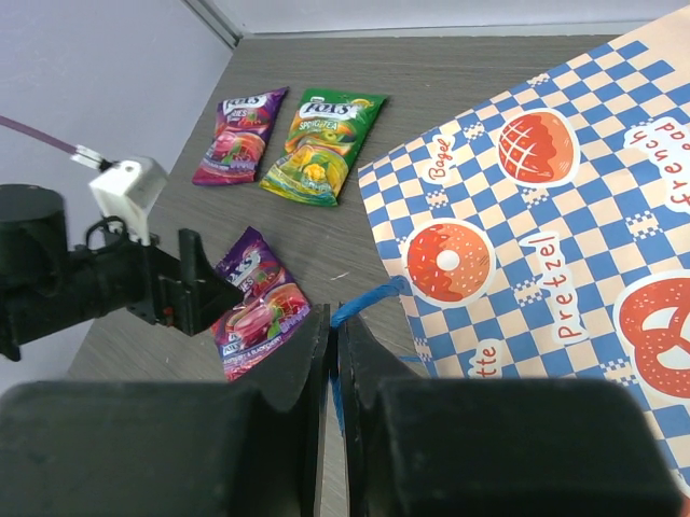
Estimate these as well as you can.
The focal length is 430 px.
The distance between the lens and the green packet at pixel (334,121) is 52.6cm.
